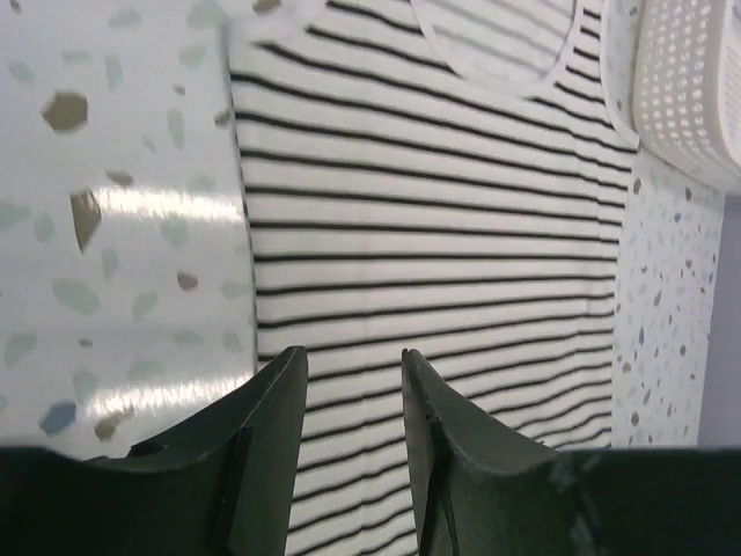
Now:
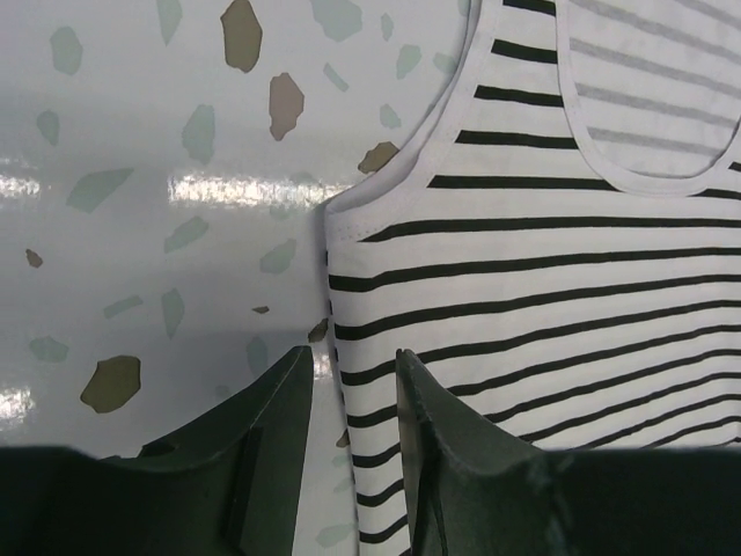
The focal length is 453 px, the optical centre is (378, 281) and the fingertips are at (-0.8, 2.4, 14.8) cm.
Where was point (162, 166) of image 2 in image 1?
out of view
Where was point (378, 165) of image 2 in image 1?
[265, 6]
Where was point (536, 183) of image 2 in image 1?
[391, 54]
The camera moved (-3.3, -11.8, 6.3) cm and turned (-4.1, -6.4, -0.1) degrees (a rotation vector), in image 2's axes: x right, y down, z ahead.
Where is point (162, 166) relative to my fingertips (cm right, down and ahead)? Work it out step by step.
In image 1: out of view, so can't triangulate
Estimated depth ~ 13.2 cm
Right of the camera = (x - centre x) * depth / focal length = (162 - 378) * 13.2 / 453 = -6.3 cm
Down from the camera = (y - centre y) * depth / focal length = (166 - 281) * 13.2 / 453 = -3.4 cm
Offset = (right, down, depth) - fingertips = (-6.3, -3.4, 13.2) - (-0.8, 2.4, 14.8) = (-5.5, -5.8, -1.6) cm
Between the fingers? no
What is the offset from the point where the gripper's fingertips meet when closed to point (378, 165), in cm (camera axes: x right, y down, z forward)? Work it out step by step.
In image 1: (265, 6)
Lens distortion: small
Without the rotation = (265, 6) rotated by (4.1, 6.4, 0.1) degrees = (314, -34)
Disparity in y = -34 - 165 = -199 px
Pixels from centre = -34 - 281 = -315 px
Depth = (focal length * move down - pixels from centre * move ahead) / disparity = (453 * (-11.8) - (-315) * 6.3) / (-199) = (-5345.4 - (-1984.5)) / (-199) = -3360.9 / (-199) = 16.9 cm
Right of the camera = (x - centre x) * depth / focal length = (378 - 378) * 16.9 / 453 = 0.0 cm
Down from the camera = (y - centre y) * depth / focal length = (165 - 281) * 16.9 / 453 = -4.3 cm
Offset = (right, down, depth) - fingertips = (0.0, -4.3, 16.9) - (-0.8, 2.4, 14.8) = (0.8, -6.7, 2.1) cm
Between the fingers? no
